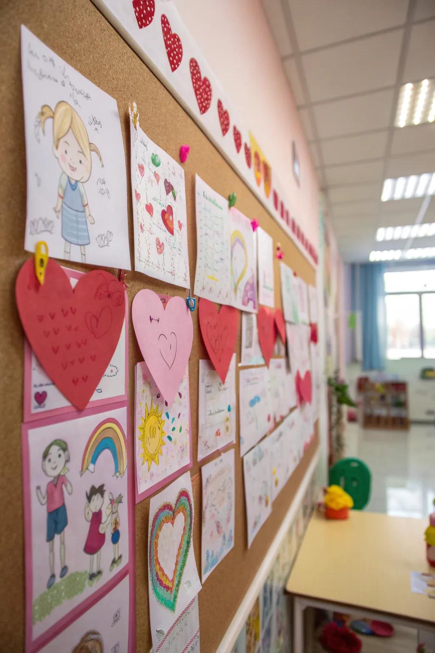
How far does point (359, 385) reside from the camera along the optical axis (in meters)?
6.63

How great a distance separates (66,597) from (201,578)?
36 centimetres

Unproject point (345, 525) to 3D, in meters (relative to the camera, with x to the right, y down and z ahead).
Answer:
(0.57, 0.89, 1.74)

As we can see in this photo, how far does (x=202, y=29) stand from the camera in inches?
31.7

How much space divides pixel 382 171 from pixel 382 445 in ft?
12.4

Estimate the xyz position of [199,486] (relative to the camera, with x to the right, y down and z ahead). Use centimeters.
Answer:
(-3, 29, 71)

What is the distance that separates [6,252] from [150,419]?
11.6 inches

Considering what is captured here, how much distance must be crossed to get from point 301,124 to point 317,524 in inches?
82.7

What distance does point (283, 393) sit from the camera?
4.46 ft

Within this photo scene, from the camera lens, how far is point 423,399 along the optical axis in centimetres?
653

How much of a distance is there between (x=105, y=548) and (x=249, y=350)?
62cm

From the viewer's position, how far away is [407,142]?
98.3 inches

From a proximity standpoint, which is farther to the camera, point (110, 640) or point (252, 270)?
point (252, 270)

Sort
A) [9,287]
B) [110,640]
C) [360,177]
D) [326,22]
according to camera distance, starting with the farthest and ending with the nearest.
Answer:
[360,177]
[326,22]
[110,640]
[9,287]

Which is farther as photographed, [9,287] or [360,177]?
[360,177]

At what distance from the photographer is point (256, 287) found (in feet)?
3.47

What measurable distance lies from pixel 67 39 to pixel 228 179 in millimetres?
507

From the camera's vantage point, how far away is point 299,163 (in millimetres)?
2119

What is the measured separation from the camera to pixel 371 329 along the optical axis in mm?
6992

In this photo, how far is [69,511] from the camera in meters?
0.40

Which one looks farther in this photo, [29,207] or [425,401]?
[425,401]

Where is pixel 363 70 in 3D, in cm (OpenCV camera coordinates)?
(68, -119, 180)

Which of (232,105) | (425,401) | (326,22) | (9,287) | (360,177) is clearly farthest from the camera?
(425,401)
